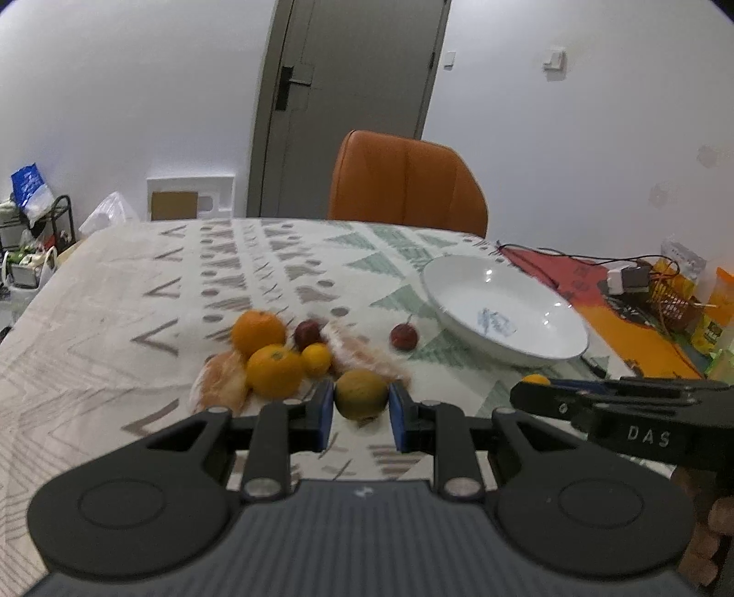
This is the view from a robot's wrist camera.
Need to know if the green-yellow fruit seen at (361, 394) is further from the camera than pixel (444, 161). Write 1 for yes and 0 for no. 0
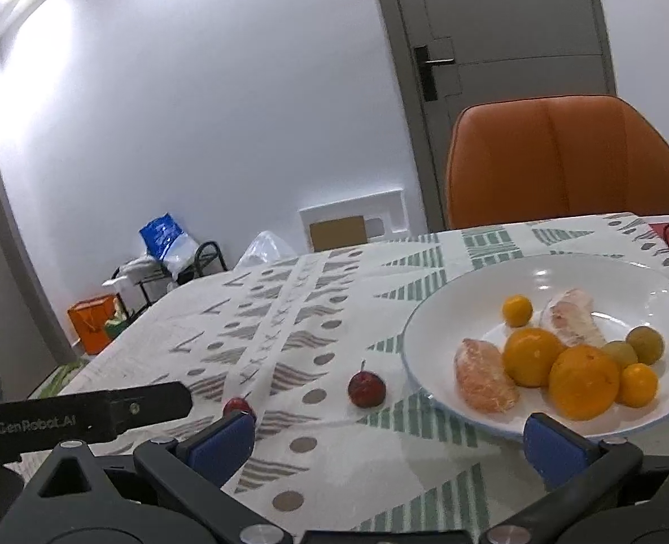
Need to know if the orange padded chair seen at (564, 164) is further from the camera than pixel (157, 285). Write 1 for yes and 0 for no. 0
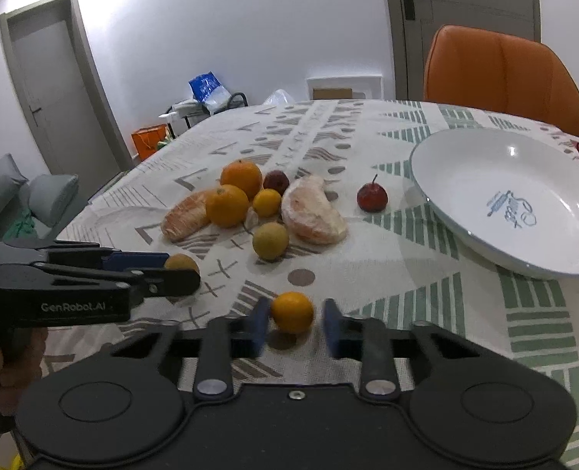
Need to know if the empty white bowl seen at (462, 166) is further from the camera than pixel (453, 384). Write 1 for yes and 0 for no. 1
